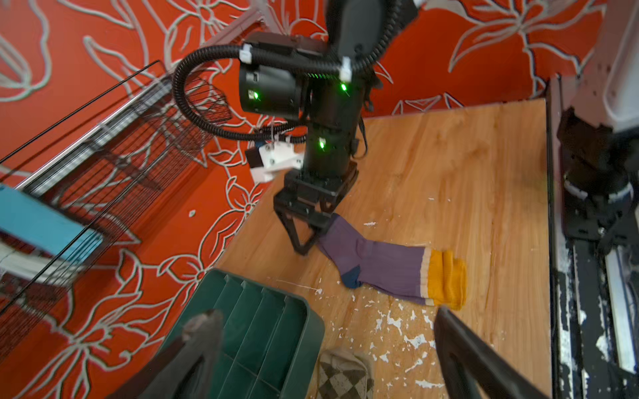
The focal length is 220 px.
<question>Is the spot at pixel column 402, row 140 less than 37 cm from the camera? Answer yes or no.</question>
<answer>No.</answer>
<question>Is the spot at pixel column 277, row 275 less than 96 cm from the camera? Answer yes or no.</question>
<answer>Yes.</answer>
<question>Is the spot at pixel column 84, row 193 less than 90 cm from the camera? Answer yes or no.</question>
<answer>Yes.</answer>
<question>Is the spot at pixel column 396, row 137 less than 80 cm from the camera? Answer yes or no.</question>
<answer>Yes.</answer>
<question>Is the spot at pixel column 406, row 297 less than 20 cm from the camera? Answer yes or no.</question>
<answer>No.</answer>
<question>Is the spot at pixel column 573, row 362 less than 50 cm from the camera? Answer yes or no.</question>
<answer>Yes.</answer>
